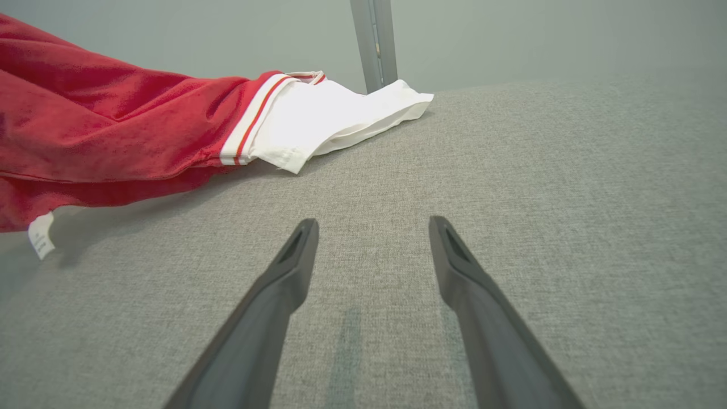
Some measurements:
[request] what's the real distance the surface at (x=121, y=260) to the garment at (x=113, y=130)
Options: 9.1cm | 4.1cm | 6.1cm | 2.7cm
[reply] 9.1cm
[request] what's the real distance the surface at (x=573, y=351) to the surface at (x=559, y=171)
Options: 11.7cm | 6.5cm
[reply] 11.7cm
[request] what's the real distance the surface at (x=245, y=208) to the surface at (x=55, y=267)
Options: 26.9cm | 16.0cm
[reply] 16.0cm
